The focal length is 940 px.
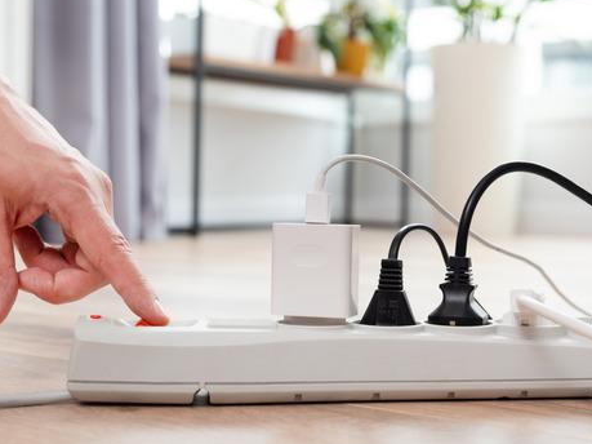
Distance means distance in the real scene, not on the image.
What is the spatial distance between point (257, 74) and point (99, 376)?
2495 millimetres

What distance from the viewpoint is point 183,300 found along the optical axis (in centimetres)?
133

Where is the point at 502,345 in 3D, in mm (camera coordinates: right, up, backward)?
(142, -85, -643)

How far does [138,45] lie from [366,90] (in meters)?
1.26

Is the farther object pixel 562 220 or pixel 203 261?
pixel 562 220

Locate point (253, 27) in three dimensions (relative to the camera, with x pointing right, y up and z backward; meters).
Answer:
(-0.15, 0.67, -3.23)

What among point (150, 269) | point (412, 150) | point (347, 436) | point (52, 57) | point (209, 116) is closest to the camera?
point (347, 436)

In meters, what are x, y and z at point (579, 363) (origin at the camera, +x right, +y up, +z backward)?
(0.20, -0.10, -0.65)

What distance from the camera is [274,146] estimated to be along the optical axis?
11.5 ft

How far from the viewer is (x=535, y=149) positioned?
11.4 ft

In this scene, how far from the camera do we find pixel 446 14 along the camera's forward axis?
3.75 metres

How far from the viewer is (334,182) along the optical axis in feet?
12.6

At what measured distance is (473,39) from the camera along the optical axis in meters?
3.24

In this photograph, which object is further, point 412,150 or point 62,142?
point 412,150

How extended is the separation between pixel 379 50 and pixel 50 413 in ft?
9.56

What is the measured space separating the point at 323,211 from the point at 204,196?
104 inches

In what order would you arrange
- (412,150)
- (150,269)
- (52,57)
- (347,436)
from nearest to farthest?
(347,436)
(150,269)
(52,57)
(412,150)

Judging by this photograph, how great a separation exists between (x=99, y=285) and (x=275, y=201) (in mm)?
2833

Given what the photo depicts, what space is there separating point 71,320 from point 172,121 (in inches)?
79.0

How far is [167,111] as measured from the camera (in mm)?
3046

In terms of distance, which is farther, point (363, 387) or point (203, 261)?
point (203, 261)

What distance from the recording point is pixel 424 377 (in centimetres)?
64

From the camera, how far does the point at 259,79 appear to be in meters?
3.24
